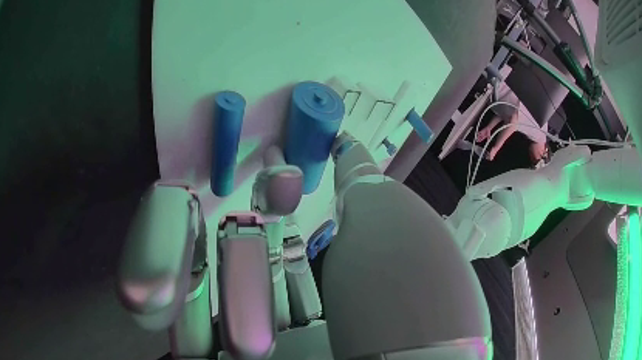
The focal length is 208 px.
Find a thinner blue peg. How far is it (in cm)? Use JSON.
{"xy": [229, 139], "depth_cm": 8.9}
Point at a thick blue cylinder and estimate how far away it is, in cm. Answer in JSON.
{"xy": [310, 135], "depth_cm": 11.2}
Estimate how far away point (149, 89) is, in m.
0.061
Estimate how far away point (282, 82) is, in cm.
10.6
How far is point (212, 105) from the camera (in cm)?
8.6
